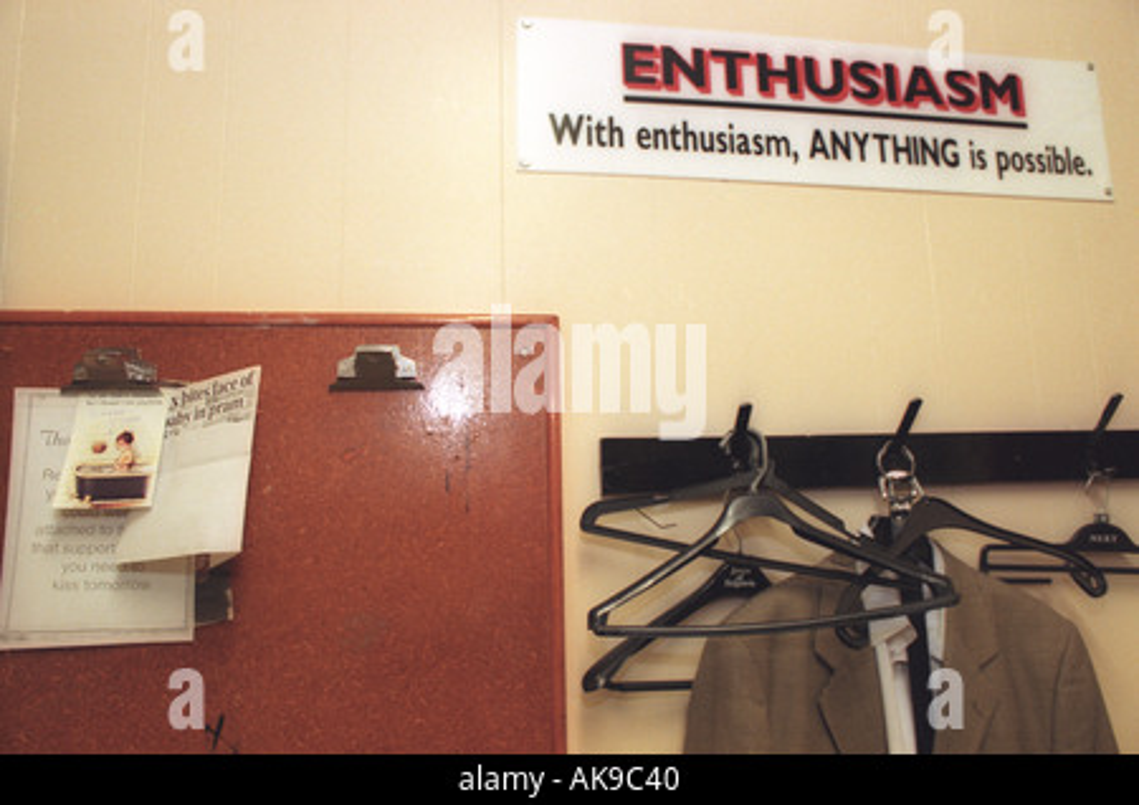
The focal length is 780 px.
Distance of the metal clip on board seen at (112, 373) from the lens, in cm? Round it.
88
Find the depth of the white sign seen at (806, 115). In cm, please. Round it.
104
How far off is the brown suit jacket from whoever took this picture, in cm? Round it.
85
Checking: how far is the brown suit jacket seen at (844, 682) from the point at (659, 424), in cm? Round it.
36
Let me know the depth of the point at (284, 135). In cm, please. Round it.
97
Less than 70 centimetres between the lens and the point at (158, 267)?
no
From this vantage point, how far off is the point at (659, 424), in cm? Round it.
97
